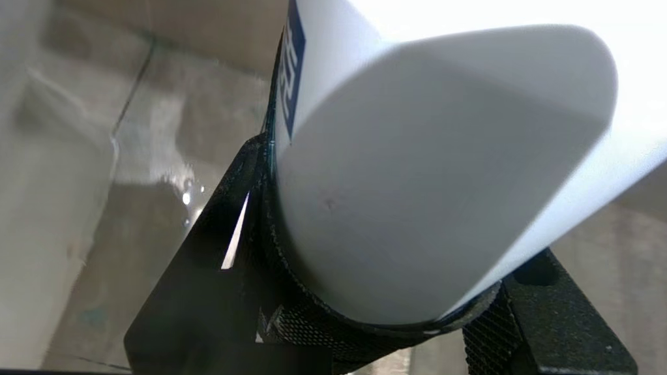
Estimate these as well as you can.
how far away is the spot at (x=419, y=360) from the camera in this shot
0.418 meters
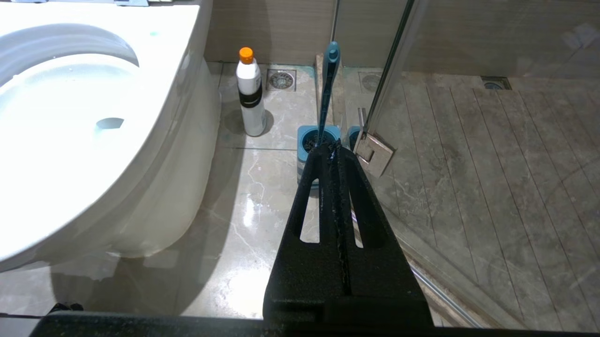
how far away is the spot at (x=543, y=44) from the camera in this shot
0.259 meters
